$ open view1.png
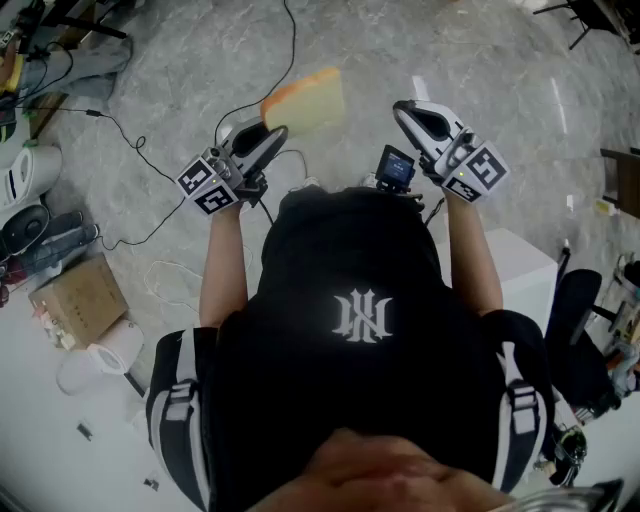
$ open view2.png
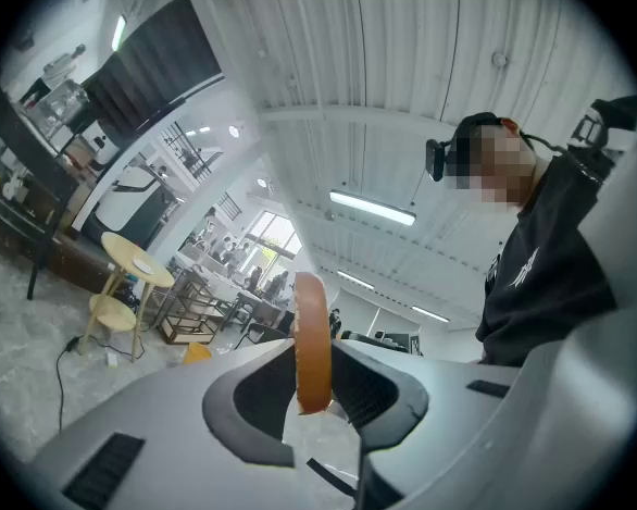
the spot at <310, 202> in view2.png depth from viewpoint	2.95m
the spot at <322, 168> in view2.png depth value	2.10m
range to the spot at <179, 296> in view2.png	1.31m
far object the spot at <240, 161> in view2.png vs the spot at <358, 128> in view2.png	the spot at <240, 161> in view2.png
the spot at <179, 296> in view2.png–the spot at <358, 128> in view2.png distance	2.45m
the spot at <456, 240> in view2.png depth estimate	1.89m
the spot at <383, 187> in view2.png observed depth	1.89m
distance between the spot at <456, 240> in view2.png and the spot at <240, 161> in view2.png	2.95m
